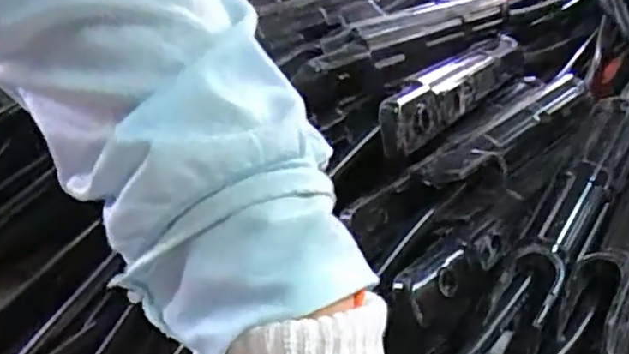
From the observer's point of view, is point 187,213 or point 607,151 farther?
point 607,151

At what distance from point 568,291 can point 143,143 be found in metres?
0.180

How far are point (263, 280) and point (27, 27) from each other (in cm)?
10.4

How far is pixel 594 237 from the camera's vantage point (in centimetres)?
29.3

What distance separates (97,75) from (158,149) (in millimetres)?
37

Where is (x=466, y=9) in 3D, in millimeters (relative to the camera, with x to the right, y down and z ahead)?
(86, -94, 379)

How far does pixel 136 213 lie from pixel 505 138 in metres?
0.198

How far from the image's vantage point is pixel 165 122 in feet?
0.639

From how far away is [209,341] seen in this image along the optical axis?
187mm

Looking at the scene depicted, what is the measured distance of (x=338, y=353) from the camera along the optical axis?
175mm

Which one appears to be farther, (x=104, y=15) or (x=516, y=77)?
(x=516, y=77)

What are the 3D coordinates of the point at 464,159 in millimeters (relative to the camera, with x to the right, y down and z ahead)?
(68, -8, 298)

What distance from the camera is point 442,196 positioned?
29.1cm

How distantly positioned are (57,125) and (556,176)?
22.0 cm

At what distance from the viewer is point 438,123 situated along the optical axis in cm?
30.3

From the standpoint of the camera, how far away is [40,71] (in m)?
0.219

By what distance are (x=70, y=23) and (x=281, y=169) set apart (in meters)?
0.075

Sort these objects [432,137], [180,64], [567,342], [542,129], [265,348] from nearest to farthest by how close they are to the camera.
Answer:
[265,348]
[180,64]
[567,342]
[432,137]
[542,129]

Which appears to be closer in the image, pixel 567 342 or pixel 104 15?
pixel 104 15

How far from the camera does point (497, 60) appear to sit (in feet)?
1.264

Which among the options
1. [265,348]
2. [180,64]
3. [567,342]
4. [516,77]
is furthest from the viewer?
[516,77]

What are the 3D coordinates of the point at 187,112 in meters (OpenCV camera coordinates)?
(-0.035, -0.018, 0.197)

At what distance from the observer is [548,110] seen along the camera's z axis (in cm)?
35.6
